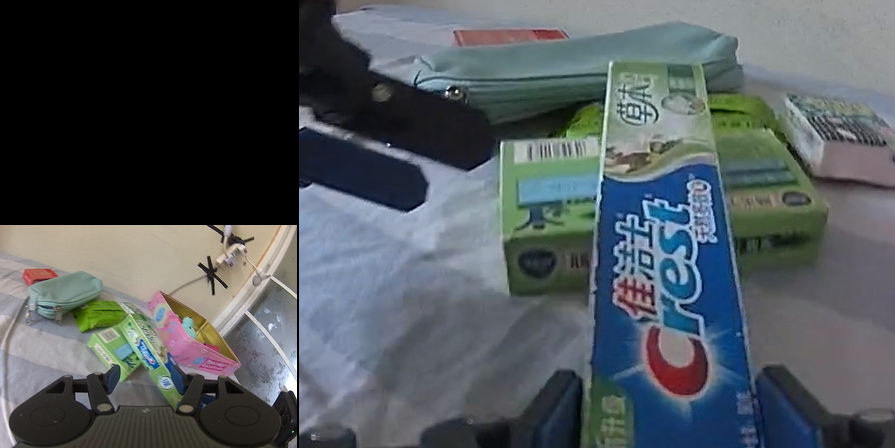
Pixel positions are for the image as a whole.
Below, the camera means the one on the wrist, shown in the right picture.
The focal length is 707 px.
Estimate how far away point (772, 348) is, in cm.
23.2
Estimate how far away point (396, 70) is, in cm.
52.3
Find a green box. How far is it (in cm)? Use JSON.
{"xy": [546, 234], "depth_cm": 24.8}
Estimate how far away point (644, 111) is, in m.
0.216
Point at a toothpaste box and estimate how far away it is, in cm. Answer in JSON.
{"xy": [671, 273], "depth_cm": 15.9}
